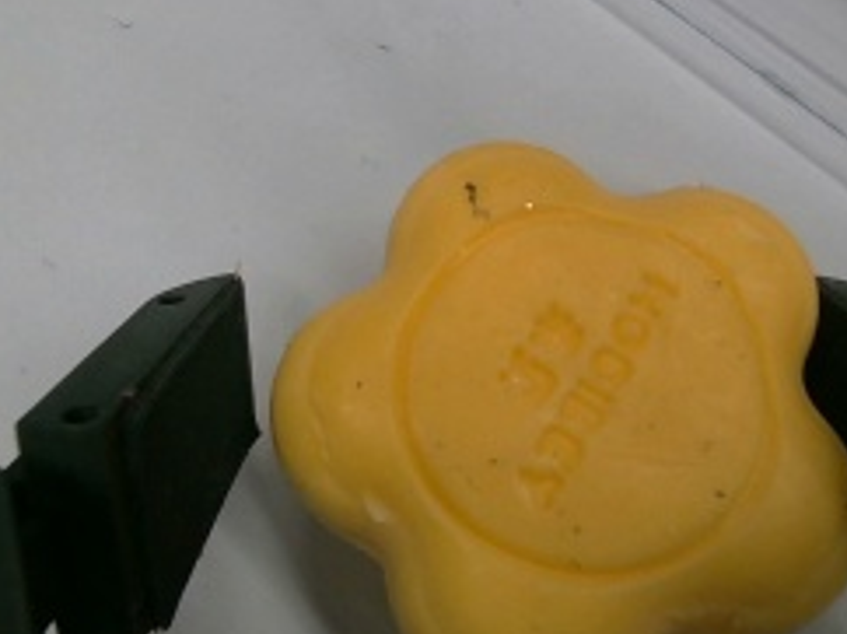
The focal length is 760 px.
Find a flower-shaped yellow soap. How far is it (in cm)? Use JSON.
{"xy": [554, 436], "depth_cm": 7.5}
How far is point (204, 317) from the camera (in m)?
0.08
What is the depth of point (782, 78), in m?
0.13
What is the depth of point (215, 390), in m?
0.08
